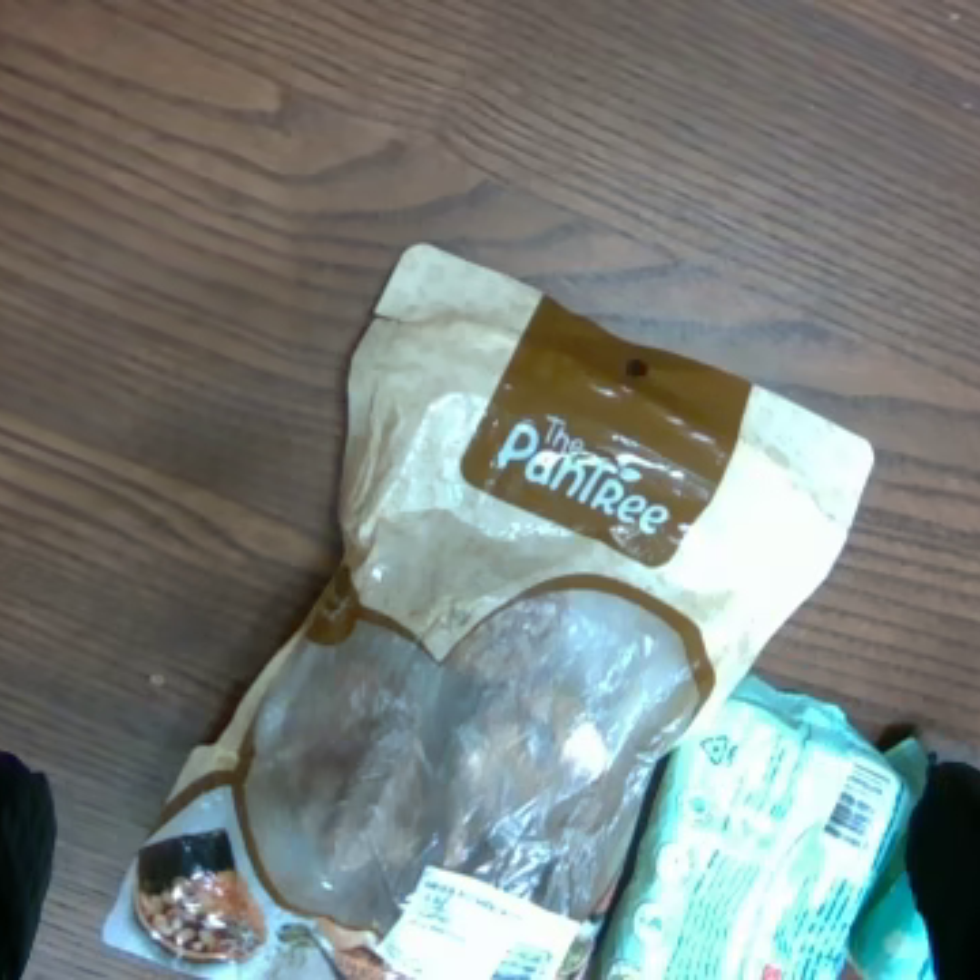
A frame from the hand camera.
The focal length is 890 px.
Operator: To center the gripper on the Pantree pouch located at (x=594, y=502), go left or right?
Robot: Right
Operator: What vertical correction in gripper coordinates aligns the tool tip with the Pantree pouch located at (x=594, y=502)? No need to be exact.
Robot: 4 centimeters down
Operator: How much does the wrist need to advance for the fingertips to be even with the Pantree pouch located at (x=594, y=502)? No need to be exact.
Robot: About 15 centimeters
